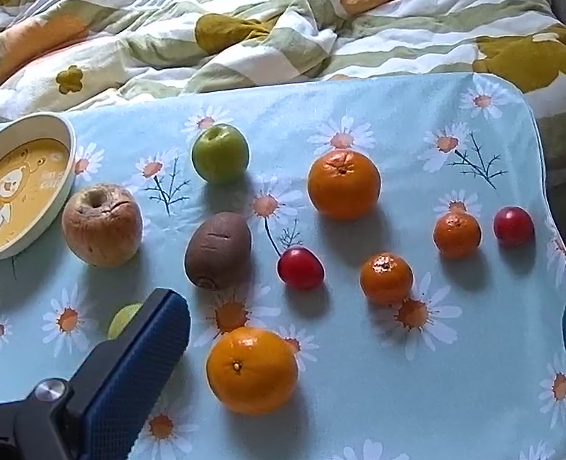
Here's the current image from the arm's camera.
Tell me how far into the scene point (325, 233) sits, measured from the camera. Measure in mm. Maybe 361 millimetres.
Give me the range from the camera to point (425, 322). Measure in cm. Roughly 30.4 centimetres from the viewpoint.
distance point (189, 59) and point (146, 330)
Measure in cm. ~83.4 centimetres
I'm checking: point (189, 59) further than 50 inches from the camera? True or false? false
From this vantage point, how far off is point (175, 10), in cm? The depth is 88.7 centimetres.
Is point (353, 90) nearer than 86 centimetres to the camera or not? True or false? true
